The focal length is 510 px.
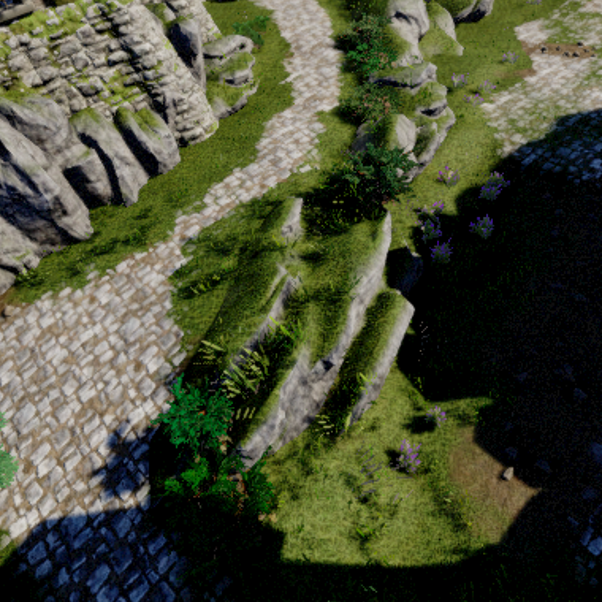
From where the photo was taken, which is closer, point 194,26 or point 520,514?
point 520,514

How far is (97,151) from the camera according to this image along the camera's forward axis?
1481cm

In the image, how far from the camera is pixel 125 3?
557 inches

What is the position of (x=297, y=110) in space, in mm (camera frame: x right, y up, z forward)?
(-143, 6797, 17157)

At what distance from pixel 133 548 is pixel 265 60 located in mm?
17077

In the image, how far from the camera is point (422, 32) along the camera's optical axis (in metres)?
20.3

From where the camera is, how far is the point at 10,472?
8.45m

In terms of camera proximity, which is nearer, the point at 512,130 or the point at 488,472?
the point at 488,472

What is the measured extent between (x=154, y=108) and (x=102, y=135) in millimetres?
2202

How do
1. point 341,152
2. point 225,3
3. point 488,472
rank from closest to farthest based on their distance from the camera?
point 488,472 → point 341,152 → point 225,3

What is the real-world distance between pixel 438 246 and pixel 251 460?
24.8 feet

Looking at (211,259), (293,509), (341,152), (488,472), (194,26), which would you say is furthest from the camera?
(194,26)

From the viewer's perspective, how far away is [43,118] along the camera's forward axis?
13.5 metres

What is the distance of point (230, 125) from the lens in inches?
681

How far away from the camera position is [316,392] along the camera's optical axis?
10.9 m

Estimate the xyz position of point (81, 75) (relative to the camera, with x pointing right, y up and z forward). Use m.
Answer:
(-6.63, 6.84, 14.52)

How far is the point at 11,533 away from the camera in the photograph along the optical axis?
10.4 meters

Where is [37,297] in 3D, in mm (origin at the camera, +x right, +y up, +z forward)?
(-6957, 184, 13569)

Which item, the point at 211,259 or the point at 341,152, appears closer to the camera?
the point at 211,259

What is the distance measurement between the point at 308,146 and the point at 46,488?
36.5ft

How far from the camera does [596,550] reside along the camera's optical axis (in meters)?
9.45

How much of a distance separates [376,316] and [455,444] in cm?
314

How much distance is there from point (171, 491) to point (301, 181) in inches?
347
